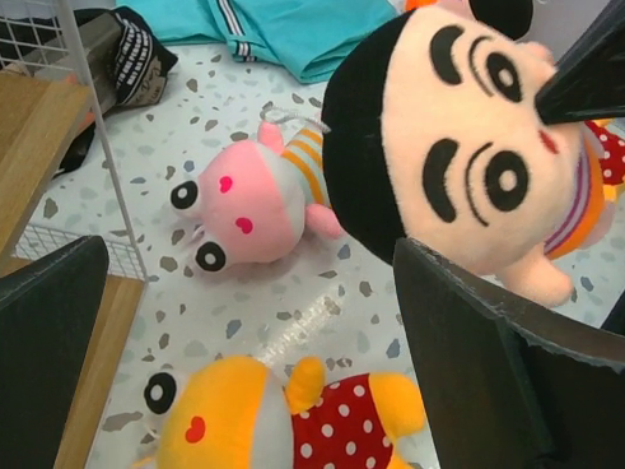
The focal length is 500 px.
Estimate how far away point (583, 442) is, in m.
0.061
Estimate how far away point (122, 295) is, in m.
0.440
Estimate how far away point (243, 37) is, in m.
0.643
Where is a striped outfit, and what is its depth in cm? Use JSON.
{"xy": [303, 151], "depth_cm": 48.9}
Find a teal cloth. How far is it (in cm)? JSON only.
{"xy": [292, 4], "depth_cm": 67.7}
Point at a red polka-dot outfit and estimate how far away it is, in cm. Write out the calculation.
Pixel: (337, 436)
Edges: (293, 421), (379, 421)
Size in the image = 379 − 293 = 86 px
Physical size ≈ 6.2 cm
Distance from the camera = focal length × physical size ÷ size in the image = 500 × 6.2 ÷ 86 = 36.0 cm
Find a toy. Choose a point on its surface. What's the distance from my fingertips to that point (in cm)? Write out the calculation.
Where the fingertips would meet: pixel (249, 249), depth ≈ 14.8 cm
Toy: pixel (256, 198), depth ≈ 43.3 cm
Forward = object depth − fingertip depth = 43.3 − 14.8 = 28.5 cm
Right of the fingertips ≈ -0.9 cm
Down from the fingertips ≈ 0.2 cm
Distance = √(forward² + right² + down²) = √(28.5² + (-0.9)² + 0.2²) = 28.5 cm
